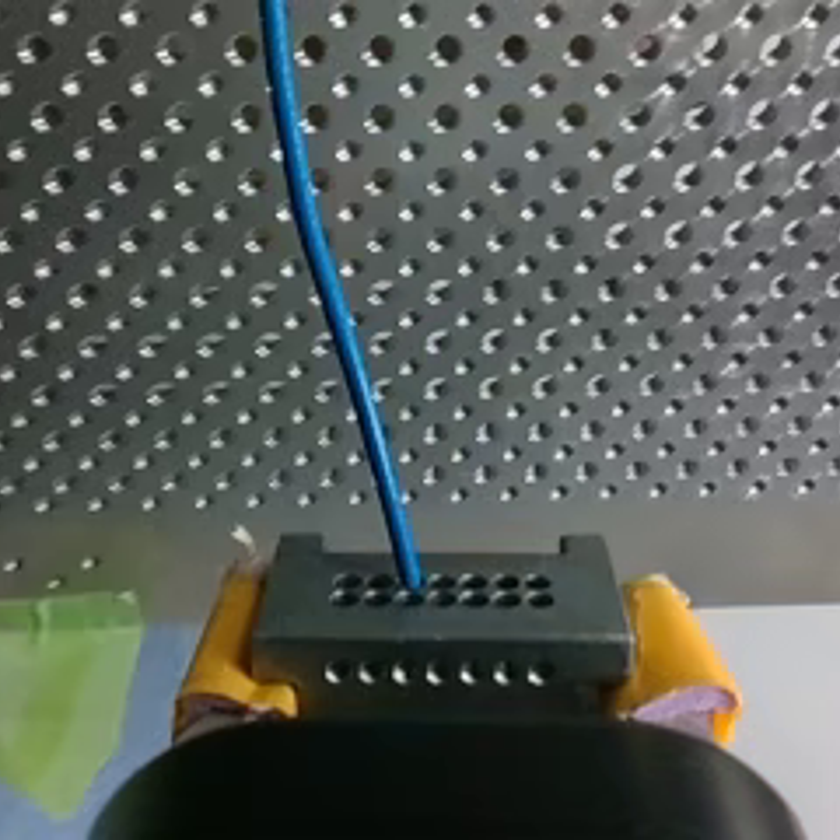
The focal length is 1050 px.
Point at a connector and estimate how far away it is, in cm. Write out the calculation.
Position in the image: (442, 614)
Edges: (253, 626), (624, 626)
Apparent size = 624 - 253 = 371 px
Real size ≈ 4.1 cm
Depth = focal length × real size / apparent size = 1050 × 4.1 / 371 = 11.6 cm
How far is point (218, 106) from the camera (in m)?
0.321
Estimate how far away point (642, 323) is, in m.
0.376
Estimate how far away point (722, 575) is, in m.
0.454
